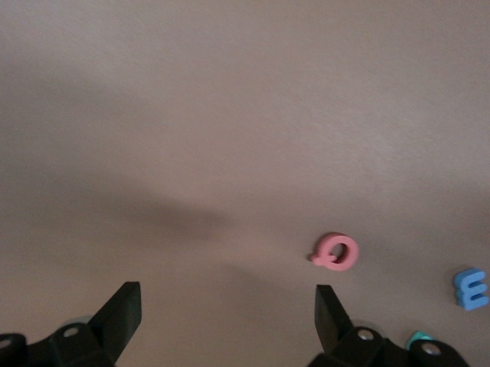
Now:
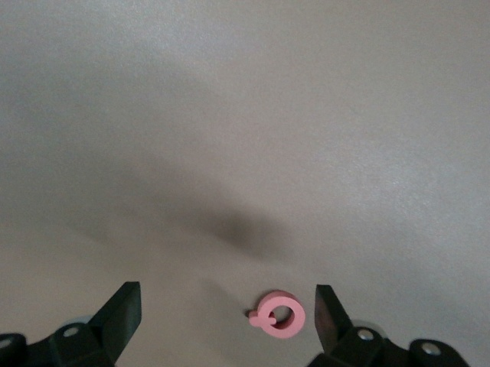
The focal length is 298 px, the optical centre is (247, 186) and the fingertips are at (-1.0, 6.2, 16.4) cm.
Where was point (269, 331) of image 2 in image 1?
[331, 266]
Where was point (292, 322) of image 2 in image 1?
[348, 255]
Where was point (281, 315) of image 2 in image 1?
[337, 253]
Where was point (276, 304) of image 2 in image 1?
[333, 243]
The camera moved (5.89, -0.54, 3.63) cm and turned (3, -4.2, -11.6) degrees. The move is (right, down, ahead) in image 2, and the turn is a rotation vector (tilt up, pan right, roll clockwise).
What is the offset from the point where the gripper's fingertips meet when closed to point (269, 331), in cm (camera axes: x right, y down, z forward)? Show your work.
Same point in image 1: (331, 266)
Lens distortion: small
Corrected for the turn = (331, 266) rotated by (-3, 4.2, 11.6) degrees = (336, 303)
Shift in x = 336 - 269 = 67 px
Pixels from centre = 336 - 247 = 89 px
Depth = (focal length · move right - pixels from centre · move ahead) / shift = (298 · 5.89 - 89 · 3.63) / 67 = (1755.22 - 323.07) / 67 = 1432.15 / 67 = 21.4 cm
Right of the camera = (x - centre x) · depth / focal length = (269 - 247) · 21.4 / 298 = 1.6 cm
Down from the camera = (y - centre y) · depth / focal length = (331 - 186) · 21.4 / 298 = 10.4 cm
Offset = (right, down, depth) - fingertips = (1.6, 10.4, 21.4) - (-1.0, 6.2, 16.4) = (2.6, 4.2, 5.0) cm
Between the fingers? no
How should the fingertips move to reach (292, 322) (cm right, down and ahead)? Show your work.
Same point in image 1: (348, 255)
Lens distortion: small
Corrected for the turn = (348, 255) rotated by (-3, 4.2, 11.6) degrees = (356, 296)
Shift in x = 356 - 292 = 64 px
Pixels from centre = 356 - 247 = 109 px
Depth = (focal length · move right - pixels from centre · move ahead) / shift = (298 · 5.89 - 109 · 3.63) / 64 = (1755.22 - 395.67) / 64 = 1359.55 / 64 = 21.2 cm
Right of the camera = (x - centre x) · depth / focal length = (292 - 247) · 21.2 / 298 = 3.2 cm
Down from the camera = (y - centre y) · depth / focal length = (322 - 186) · 21.2 / 298 = 9.7 cm
Offset = (right, down, depth) - fingertips = (3.2, 9.7, 21.2) - (-1.0, 6.2, 16.4) = (4.2, 3.5, 4.8) cm
Between the fingers? no
